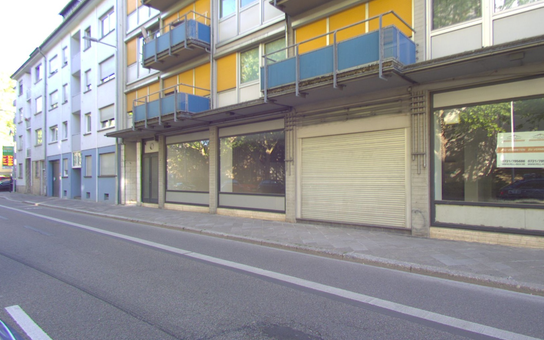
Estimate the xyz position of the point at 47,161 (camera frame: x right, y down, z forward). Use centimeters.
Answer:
(-1927, -69, 2922)

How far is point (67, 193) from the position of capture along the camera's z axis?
25.4m

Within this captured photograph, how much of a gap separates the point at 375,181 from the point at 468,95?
284cm

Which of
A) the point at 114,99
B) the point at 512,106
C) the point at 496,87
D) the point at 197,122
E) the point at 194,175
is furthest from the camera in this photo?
the point at 114,99

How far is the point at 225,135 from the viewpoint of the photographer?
12.9m

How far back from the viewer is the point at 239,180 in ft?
63.5

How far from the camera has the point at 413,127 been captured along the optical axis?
7964 millimetres

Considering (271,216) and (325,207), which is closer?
(325,207)

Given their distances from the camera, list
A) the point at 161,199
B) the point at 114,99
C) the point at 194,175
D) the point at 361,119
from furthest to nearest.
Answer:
1. the point at 114,99
2. the point at 194,175
3. the point at 161,199
4. the point at 361,119

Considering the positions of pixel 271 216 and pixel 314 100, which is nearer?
pixel 314 100

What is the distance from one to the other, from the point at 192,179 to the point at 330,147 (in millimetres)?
9385

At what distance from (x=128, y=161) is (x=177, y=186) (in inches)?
169

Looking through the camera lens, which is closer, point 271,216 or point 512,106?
point 512,106

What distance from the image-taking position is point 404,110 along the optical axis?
26.8 feet

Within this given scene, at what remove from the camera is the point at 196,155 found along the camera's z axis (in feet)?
56.6

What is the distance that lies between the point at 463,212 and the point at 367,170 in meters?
2.47

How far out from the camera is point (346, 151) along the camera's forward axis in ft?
30.6

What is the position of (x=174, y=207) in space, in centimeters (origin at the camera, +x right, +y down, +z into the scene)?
(-442, 166, 1526)

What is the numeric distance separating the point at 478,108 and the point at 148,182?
14.6m

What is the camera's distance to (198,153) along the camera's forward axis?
56.9 ft

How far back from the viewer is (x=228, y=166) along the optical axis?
13586 mm

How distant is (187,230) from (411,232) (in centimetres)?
638

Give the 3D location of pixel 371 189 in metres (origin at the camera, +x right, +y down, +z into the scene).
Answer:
(2.65, 0.51, 8.79)
